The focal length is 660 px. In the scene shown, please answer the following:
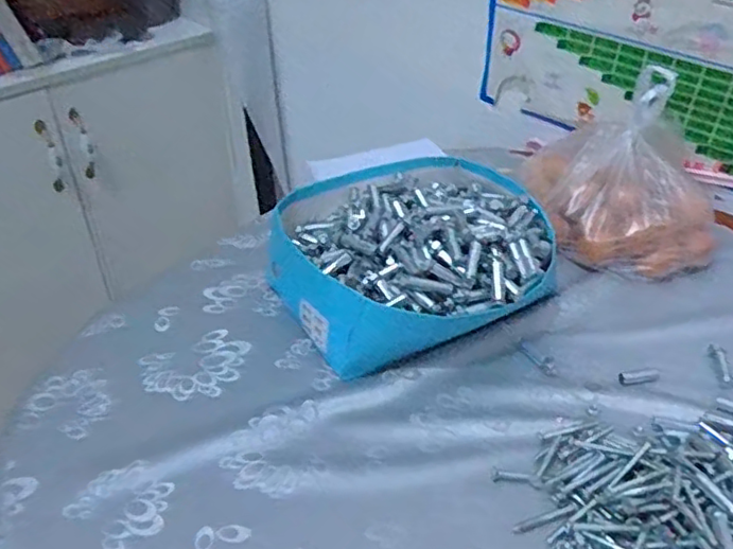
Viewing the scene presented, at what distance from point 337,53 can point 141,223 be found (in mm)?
559

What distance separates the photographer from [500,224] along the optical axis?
667mm

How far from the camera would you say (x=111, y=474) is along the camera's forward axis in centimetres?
55.2

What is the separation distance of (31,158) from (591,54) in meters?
0.963

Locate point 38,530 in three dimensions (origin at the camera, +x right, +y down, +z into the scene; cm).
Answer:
(-24.8, 19.4, 51.2)

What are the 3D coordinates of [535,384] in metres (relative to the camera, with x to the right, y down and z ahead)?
(0.165, 0.107, 0.634)

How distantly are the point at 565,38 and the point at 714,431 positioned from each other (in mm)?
599

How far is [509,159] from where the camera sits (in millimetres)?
971

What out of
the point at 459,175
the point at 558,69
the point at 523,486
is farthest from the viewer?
the point at 558,69

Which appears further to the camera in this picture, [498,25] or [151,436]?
[498,25]

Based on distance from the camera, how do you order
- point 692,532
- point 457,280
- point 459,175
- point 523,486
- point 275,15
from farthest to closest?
point 275,15, point 459,175, point 457,280, point 523,486, point 692,532

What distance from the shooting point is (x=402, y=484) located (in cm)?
54.7

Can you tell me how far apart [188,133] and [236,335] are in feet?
2.672

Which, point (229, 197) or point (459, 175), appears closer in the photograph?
point (459, 175)

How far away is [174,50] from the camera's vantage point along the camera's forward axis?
130.4 cm

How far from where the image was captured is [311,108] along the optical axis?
1496mm

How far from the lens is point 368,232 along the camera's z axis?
0.668 metres

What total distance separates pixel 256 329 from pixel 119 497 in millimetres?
225

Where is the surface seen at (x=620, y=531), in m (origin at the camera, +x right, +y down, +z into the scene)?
(0.194, 0.196, 0.493)

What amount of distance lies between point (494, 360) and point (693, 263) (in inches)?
11.34

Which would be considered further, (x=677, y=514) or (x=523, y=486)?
(x=523, y=486)

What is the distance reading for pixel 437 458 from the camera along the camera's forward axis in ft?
1.861

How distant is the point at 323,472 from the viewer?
55.3cm
